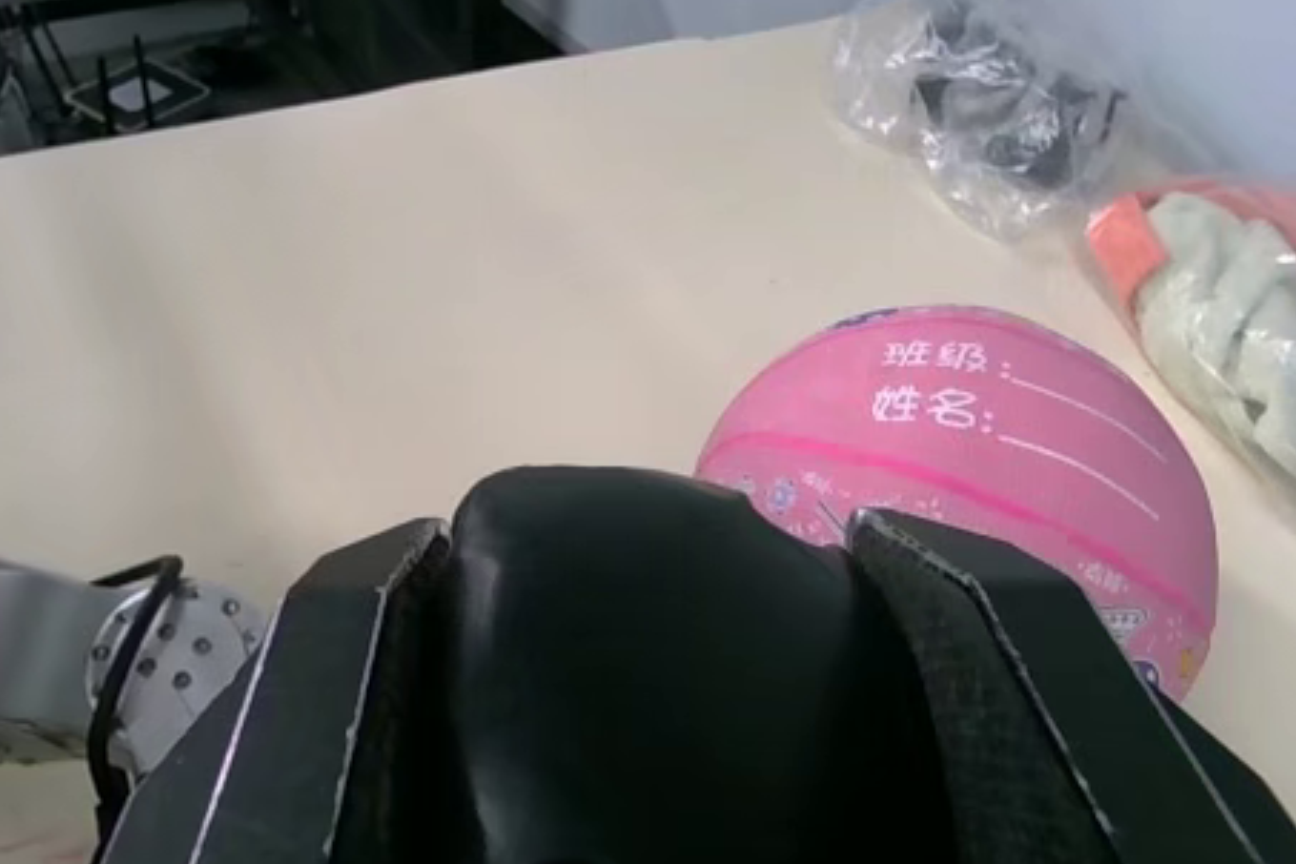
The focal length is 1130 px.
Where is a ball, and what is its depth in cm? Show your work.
Position in the image: (971, 419)
Opposite edges: (767, 366), (1217, 558)
Span in pixels = sqrt((1217 - 767)^2 + (558 - 366)^2) = 489 px
True span ≈ 14.5 cm
Distance from the camera = focal length * true span / span in pixels = 1130 * 14.5 / 489 = 33.5 cm
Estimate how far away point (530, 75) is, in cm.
84.6
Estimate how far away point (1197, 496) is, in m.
0.34
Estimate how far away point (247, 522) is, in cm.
51.5
